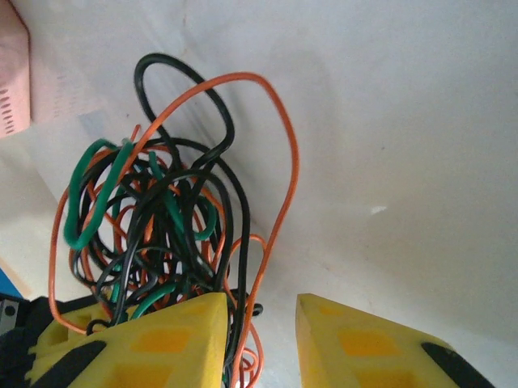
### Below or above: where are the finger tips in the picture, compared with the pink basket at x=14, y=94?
Below.

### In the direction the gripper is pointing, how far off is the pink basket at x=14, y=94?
204 mm.

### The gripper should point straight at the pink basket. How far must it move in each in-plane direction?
208 mm left, 28 mm up.

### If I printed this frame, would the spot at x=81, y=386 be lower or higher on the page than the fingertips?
Lower.

